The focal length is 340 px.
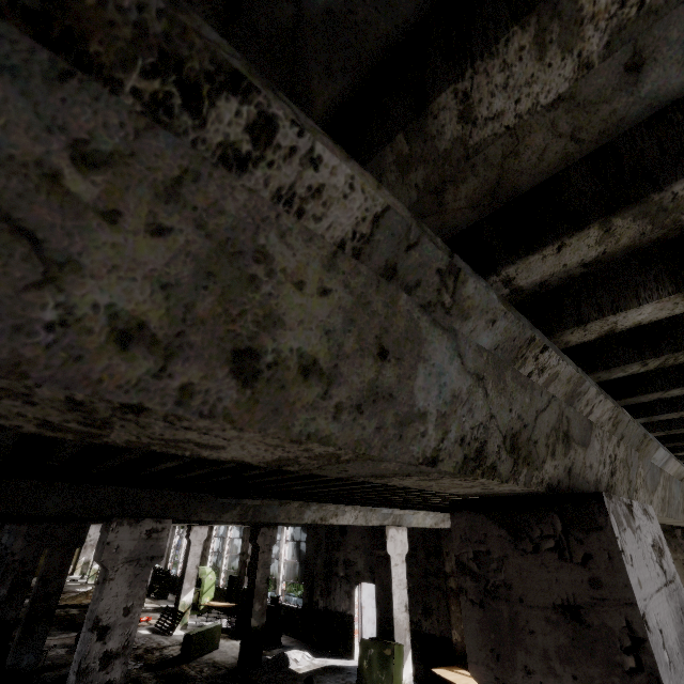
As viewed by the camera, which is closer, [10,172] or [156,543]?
[10,172]

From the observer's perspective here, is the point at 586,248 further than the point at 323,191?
Yes

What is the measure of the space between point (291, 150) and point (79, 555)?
43270mm

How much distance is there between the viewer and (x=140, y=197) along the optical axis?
1.27 ft

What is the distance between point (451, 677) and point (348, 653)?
16.8 feet

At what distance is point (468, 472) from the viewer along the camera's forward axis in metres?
0.82

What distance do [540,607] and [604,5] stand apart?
1479 millimetres

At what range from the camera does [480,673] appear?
3.75 feet

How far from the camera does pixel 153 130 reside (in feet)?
1.30

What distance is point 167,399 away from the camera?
41 cm

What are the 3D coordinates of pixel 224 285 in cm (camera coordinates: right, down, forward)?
(-15, -7, 45)

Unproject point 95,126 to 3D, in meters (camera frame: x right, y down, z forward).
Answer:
(-0.26, -0.23, 0.36)

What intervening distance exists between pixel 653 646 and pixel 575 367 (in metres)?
0.77

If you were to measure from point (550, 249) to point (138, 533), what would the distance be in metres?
6.29

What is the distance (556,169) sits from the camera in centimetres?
91

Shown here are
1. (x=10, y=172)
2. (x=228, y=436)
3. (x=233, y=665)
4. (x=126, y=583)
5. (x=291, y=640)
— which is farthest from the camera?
(x=291, y=640)

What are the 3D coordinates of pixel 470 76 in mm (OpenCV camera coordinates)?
(220, -455, 585)

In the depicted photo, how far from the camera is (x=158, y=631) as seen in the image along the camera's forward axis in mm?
14438

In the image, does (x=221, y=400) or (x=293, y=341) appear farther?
(x=293, y=341)

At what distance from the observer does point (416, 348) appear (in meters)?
0.70

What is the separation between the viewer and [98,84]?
0.36 m

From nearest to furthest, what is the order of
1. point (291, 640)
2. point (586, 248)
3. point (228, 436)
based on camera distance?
1. point (228, 436)
2. point (586, 248)
3. point (291, 640)

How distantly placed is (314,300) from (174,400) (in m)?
0.24
